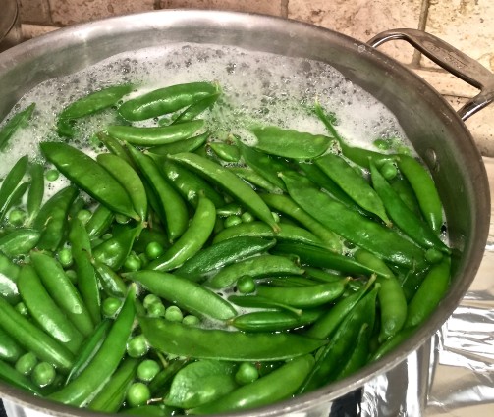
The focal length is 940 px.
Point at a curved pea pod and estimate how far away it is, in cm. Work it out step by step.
Location: (224, 342)
Edge pixels: (143, 333), (320, 346)
Size in the image = √((320 - 143)² + (346 - 333)²) = 177 px
Real size ≈ 8.0 cm
Depth = focal length × real size / size in the image = 940 × 8.0 / 177 = 42.5 cm
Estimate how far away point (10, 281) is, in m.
0.456
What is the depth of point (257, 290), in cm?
45.8
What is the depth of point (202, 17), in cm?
53.1
